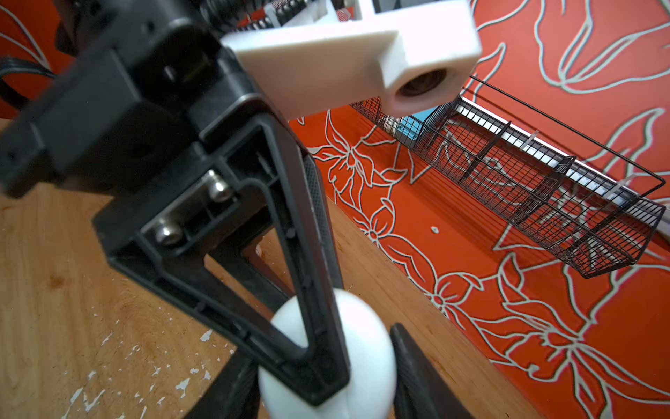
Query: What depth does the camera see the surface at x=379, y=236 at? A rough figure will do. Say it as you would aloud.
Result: seventy-one centimetres
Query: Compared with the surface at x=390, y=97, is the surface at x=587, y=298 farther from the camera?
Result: yes
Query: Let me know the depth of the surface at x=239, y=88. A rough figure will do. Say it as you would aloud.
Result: six centimetres
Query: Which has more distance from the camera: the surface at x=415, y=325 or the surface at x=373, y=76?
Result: the surface at x=415, y=325
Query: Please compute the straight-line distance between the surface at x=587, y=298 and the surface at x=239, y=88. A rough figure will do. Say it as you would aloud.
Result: sixty-nine centimetres
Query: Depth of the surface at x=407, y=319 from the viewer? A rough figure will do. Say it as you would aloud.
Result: fifty centimetres
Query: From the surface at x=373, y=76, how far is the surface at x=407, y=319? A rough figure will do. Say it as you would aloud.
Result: fifty-two centimetres
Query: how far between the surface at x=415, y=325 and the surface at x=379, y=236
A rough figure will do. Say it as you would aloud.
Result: twenty-five centimetres
